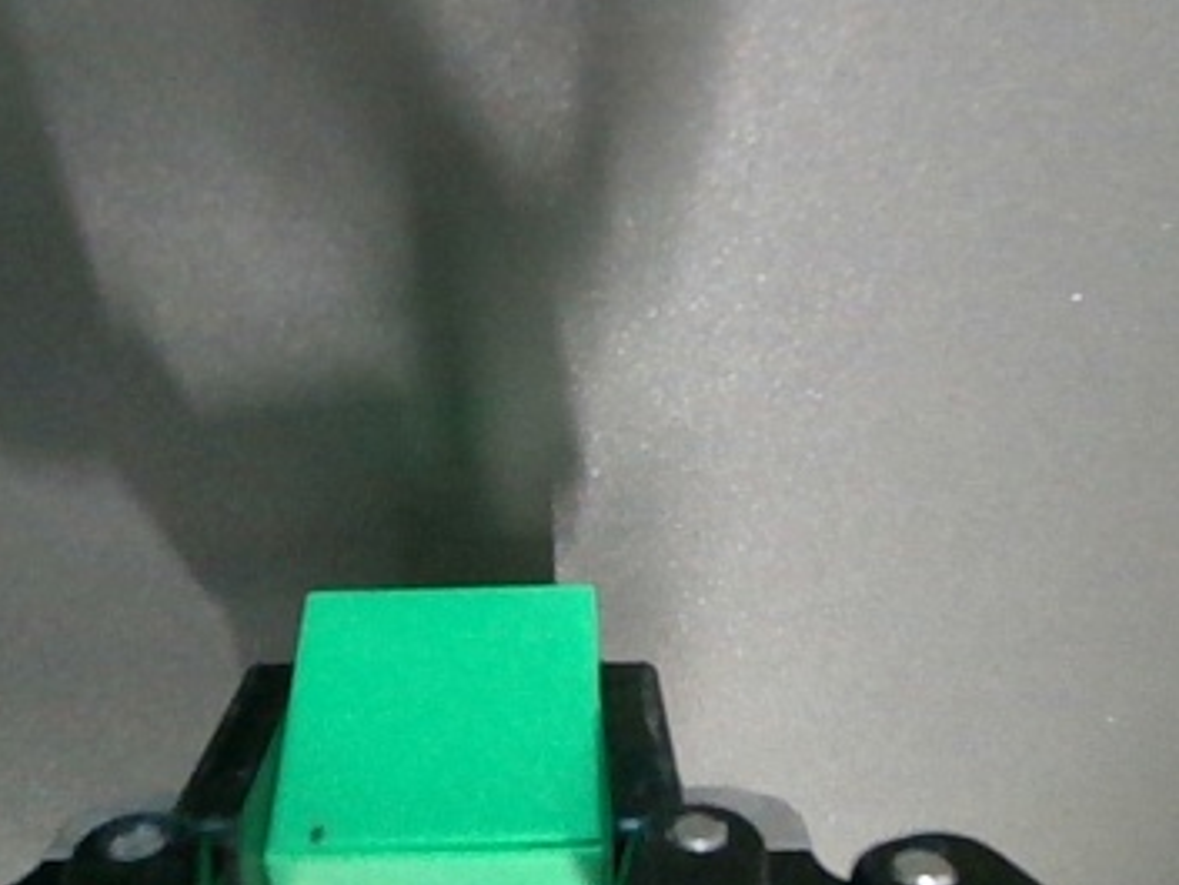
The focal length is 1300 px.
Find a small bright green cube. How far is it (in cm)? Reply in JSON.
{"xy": [439, 849], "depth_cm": 12.5}
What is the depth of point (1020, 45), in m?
0.142
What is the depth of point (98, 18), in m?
0.128
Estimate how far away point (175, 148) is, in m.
0.138
